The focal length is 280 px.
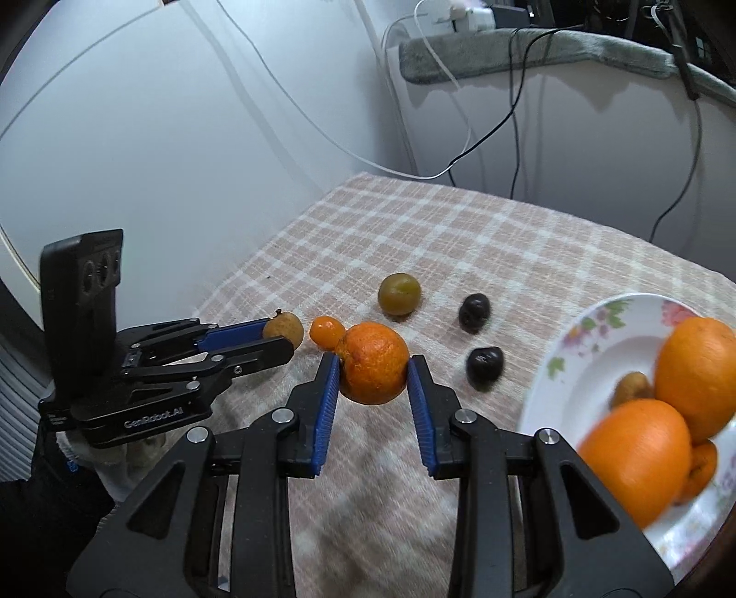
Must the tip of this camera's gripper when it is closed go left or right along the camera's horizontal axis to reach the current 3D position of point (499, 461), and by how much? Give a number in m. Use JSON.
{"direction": "right", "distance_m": 0.031}

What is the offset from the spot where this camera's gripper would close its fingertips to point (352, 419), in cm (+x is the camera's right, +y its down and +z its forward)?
(-1.3, 4.8, 4.2)

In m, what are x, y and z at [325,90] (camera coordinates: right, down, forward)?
(-0.069, -0.308, 0.353)

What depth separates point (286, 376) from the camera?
8.31 inches

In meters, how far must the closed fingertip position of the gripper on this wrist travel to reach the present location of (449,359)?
0.07

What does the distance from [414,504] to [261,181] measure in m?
0.39

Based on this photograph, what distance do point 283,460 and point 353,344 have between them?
0.206 feet

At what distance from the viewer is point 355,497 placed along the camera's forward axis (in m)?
0.13

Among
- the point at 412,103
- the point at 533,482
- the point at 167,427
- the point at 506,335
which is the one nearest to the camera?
the point at 533,482

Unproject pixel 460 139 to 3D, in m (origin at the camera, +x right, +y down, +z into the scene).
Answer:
(0.155, -0.262, 0.424)

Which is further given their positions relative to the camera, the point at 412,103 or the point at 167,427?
the point at 412,103

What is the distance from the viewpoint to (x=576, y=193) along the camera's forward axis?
0.33 meters

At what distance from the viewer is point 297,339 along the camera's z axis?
0.576 ft

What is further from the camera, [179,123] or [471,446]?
[179,123]

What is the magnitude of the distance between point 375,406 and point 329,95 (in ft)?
1.40

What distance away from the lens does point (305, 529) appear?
123 millimetres

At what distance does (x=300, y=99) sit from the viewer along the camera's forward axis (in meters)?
0.33

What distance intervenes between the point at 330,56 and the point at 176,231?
0.34m

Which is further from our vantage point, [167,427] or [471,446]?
[167,427]

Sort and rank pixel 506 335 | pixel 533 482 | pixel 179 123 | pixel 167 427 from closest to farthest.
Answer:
pixel 533 482 → pixel 167 427 → pixel 506 335 → pixel 179 123

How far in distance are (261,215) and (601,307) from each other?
39.3 centimetres

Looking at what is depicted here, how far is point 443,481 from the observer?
0.417 feet

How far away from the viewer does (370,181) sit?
394mm

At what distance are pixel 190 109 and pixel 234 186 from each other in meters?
0.12

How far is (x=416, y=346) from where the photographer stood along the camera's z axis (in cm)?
19.8

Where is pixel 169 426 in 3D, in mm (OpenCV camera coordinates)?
(-94, 64, 97)

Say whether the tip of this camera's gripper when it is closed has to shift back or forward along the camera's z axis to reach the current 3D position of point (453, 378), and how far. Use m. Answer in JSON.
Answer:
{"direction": "forward", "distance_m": 0.043}
